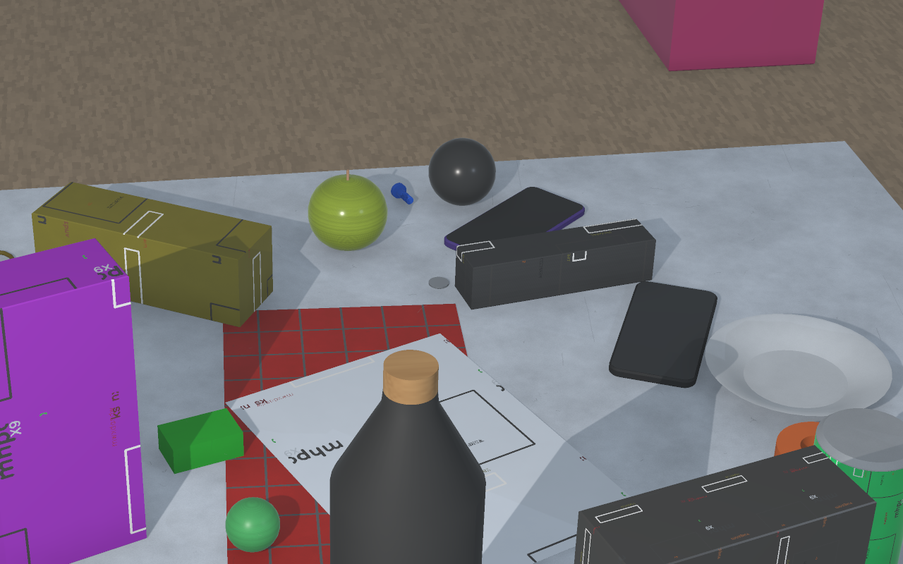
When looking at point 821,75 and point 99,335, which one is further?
point 821,75

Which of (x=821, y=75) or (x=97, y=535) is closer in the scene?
(x=97, y=535)

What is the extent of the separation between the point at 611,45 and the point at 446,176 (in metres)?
2.774

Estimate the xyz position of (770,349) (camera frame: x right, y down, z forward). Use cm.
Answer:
(27.7, 5.9, 156.7)

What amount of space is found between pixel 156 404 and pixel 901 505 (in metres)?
0.597

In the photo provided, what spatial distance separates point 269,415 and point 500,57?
2983 millimetres

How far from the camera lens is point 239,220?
160.0 cm

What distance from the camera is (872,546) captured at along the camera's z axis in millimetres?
1285

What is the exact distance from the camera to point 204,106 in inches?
160.25

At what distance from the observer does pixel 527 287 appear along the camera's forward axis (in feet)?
5.329

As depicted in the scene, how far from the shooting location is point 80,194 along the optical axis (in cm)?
163.0

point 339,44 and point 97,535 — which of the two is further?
point 339,44

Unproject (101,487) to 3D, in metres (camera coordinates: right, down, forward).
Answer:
(-0.249, 0.146, 1.281)

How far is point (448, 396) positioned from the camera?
1.495m

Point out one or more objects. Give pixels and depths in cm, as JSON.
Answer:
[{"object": "box", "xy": [166, 250], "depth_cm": 156.4}]

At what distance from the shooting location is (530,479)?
4.599 ft

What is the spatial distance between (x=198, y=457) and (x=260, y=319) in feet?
0.726

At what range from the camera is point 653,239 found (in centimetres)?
164.8
